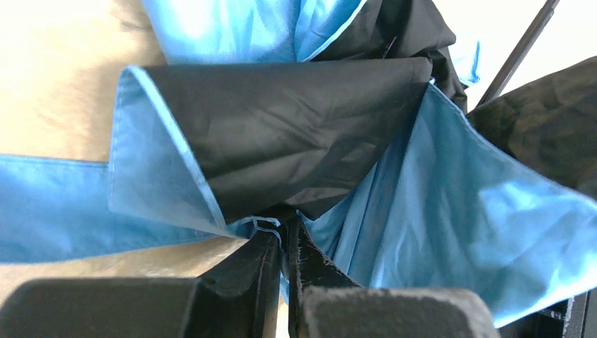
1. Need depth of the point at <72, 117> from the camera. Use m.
0.082 metres
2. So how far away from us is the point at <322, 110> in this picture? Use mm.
110 millimetres
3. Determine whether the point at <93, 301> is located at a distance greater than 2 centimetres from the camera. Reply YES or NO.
YES
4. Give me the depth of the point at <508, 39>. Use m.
0.218 metres
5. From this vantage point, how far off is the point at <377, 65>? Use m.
0.119 metres
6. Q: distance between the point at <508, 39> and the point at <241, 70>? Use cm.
21.9 centimetres
